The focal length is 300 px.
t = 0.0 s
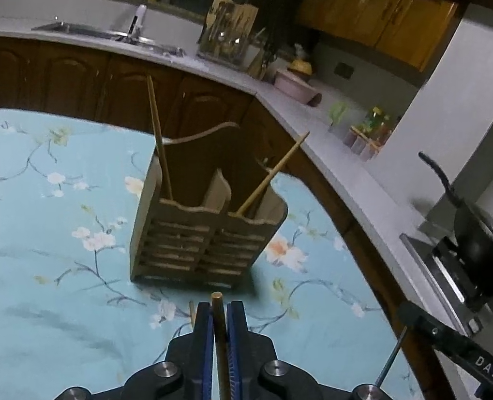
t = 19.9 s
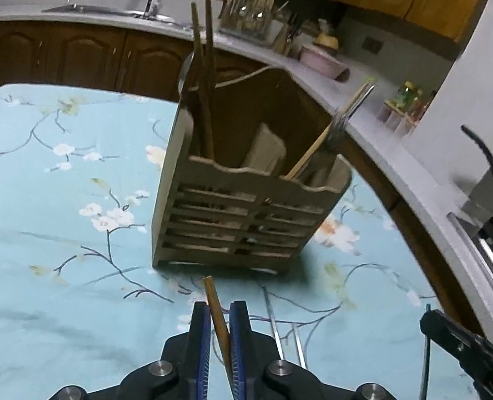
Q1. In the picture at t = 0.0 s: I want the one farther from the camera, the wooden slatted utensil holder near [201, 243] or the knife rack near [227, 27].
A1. The knife rack

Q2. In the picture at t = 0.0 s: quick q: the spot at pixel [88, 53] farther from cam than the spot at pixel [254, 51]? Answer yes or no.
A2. No

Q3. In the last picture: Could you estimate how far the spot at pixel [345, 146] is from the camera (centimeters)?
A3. ~85.2 cm

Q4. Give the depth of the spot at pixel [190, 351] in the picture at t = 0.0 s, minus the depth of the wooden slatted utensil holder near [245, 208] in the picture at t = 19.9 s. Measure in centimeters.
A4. -14.7 cm

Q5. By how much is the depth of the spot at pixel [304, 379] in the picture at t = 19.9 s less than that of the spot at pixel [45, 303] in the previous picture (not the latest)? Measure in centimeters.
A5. 17.2 cm

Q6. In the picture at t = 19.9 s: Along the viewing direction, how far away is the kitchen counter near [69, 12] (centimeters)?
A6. ~97.7 cm

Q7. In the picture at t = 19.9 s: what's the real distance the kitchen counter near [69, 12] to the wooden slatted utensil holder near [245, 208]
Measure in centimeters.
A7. ~137.8 cm

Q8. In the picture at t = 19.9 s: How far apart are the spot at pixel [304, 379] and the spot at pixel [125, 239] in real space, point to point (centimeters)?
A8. ~24.1 cm

